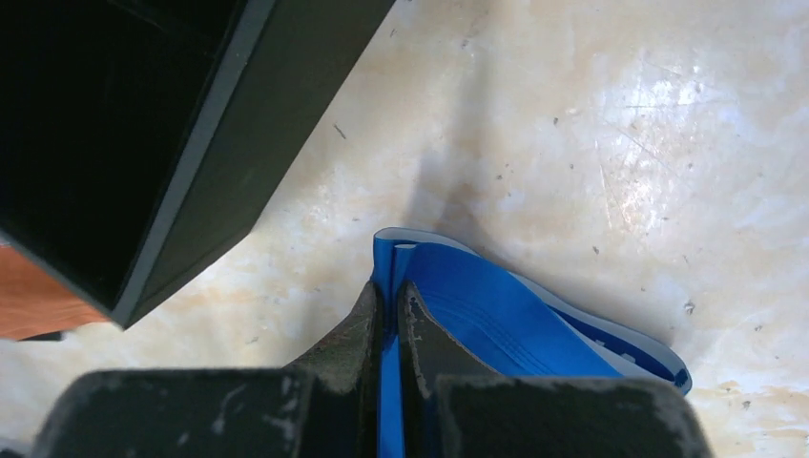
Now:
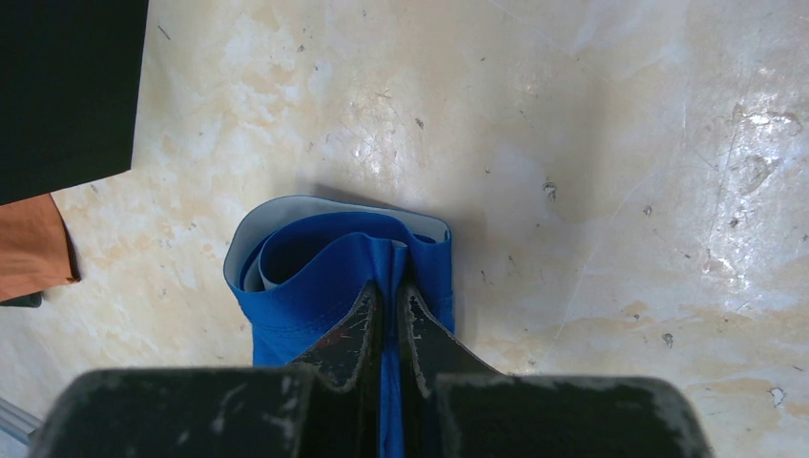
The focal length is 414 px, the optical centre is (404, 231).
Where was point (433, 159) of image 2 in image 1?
[597, 276]
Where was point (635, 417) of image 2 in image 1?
on the gripper
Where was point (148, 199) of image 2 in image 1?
[263, 261]
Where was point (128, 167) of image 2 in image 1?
[248, 232]
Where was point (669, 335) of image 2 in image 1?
[745, 402]
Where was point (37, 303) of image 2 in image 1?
[61, 338]
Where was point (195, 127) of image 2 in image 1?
[350, 213]
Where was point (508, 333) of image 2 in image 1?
hidden
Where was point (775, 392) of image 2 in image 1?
out of view
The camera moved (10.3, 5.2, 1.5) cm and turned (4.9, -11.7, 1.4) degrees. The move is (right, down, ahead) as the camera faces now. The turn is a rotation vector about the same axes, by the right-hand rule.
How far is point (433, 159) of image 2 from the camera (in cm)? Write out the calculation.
In image 1: (597, 276)
Lens distortion: small
Without the rotation = (597, 276) rotated by (-4.9, 11.7, -1.4) degrees = (718, 314)
Disparity in x = 718 - 433 = 285 px
Pixels from centre = 718 - 404 = 314 px
Depth = (focal length * move right - pixels from centre * move ahead) / disparity = (414 * 10.3 - 314 * 1.5) / 285 = (4264.2 - 471) / 285 = 3793.2 / 285 = 13.3 cm
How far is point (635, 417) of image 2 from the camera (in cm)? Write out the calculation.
In image 1: it moves with the camera, so can't triangulate
Depth ~ 3.1 cm
